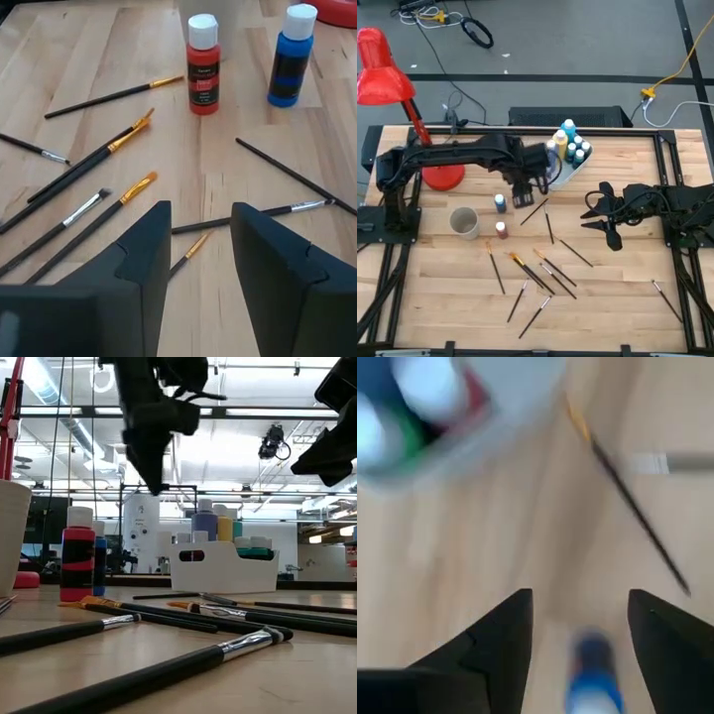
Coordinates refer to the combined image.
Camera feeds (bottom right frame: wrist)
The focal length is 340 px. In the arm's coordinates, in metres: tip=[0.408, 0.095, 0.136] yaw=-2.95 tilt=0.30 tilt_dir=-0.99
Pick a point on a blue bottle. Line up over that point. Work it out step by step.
Blue bottle: pixel (593, 681)
Where the gripper would land: (589, 560)
Error right in the picture ≈ 0.003 m
Error up in the picture ≈ -0.063 m
Picture right, in the arm's axes = (cos(yaw), sin(yaw)) = (cos(-2.95), sin(-2.95)) = (-0.982, -0.190)
Picture up, in the arm's axes = (-sin(yaw), cos(yaw)) = (0.190, -0.982)
Move = error right · picture right + error up · picture up = 0.003 · (-0.982, -0.190) + (-0.063) · (0.190, -0.982) = (-0.015, 0.061) m
Target = tip + move = (0.408, 0.095) + (-0.015, 0.061) = (0.393, 0.156) m
Distance to move = √((-0.015)² + 0.061²) = 0.063 m
Lined up to begin with (within 0.02 m)? 0.063 ≥ 0.02, so no
